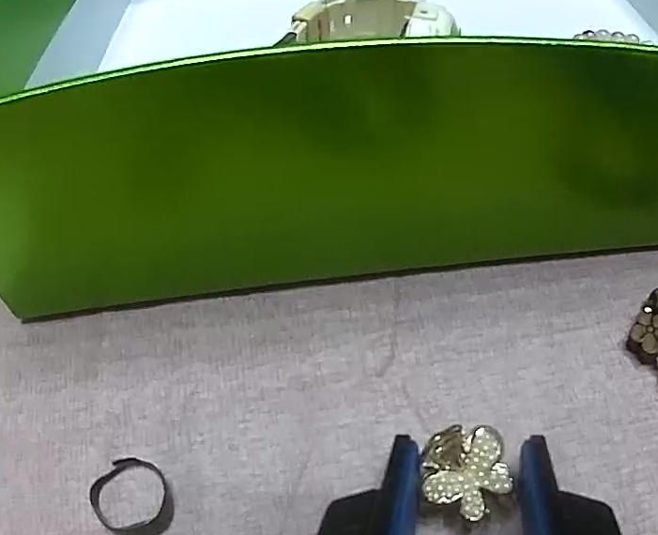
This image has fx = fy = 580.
Tell me the distance from the camera to pixel [556, 270]. Tell me briefly. 0.157 m or so.
Which has more distance from the camera: pixel [41, 408] or pixel [650, 503]? Tell me briefly. Probably pixel [41, 408].
what is distance between pixel [556, 270] and pixel [657, 361]
Tell me briefly. Close to 0.040 m.
Determine the distance from pixel [650, 503] to pixel [597, 290]. Tell me briefly. Close to 0.064 m.
From pixel [41, 408], how far is pixel [656, 321]? Answer in a sentence. They're about 0.169 m apart.
